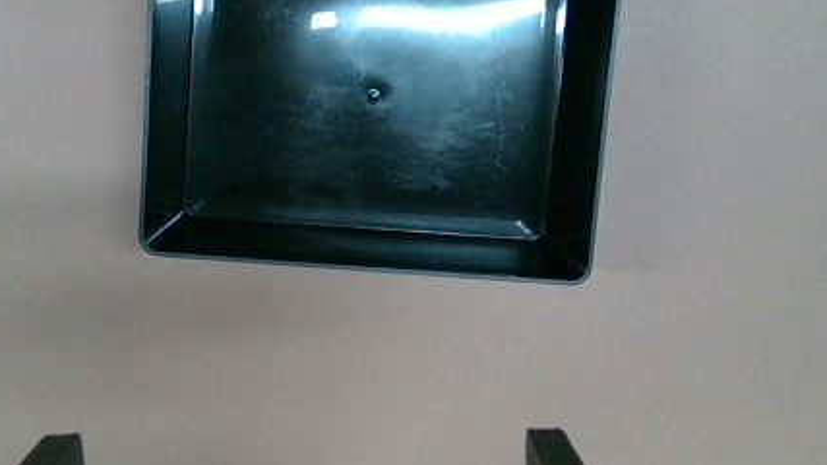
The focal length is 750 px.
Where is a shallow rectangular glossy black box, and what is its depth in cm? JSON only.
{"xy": [378, 93], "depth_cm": 61.5}
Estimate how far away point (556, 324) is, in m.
0.64
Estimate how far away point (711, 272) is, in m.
0.63
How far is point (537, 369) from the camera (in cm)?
64.3
